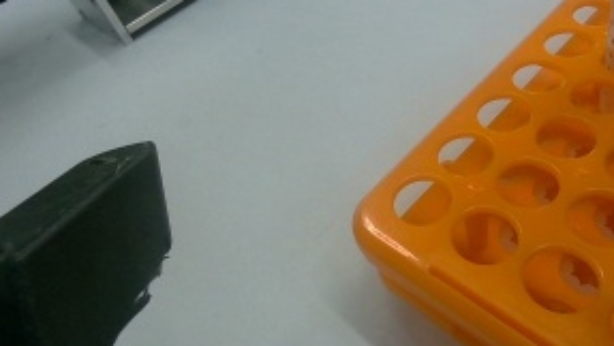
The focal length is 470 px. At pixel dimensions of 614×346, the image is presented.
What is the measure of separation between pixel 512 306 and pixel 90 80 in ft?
1.128

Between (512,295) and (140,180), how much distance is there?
0.089 m

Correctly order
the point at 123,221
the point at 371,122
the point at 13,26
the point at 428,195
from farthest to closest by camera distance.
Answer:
the point at 13,26 → the point at 371,122 → the point at 428,195 → the point at 123,221

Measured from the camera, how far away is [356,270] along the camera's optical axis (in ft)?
0.616

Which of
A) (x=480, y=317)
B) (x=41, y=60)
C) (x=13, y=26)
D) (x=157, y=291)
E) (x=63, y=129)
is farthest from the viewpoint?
(x=13, y=26)

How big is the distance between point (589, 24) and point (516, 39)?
0.083m

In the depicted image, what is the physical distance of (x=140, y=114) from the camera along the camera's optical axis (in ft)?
1.026

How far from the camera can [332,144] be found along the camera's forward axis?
240mm

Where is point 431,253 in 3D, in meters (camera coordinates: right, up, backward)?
(0.035, -0.022, -0.127)

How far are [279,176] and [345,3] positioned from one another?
0.162m

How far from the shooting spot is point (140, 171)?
3.23 inches

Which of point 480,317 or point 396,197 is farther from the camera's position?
point 396,197

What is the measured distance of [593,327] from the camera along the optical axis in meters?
0.100

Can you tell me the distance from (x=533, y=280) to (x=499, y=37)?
18.4 cm

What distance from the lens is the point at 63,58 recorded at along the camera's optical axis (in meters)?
0.400

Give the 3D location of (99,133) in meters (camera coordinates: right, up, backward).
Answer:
(-0.130, 0.025, -0.311)

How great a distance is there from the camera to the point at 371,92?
10.14 inches

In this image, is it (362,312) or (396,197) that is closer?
(396,197)

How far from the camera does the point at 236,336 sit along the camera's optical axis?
18.6 centimetres

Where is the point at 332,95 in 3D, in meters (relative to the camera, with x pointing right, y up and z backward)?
(0.015, 0.045, -0.266)

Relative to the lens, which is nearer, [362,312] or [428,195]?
[428,195]

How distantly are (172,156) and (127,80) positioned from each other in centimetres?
10.8

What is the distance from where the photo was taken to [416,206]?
14.0 centimetres
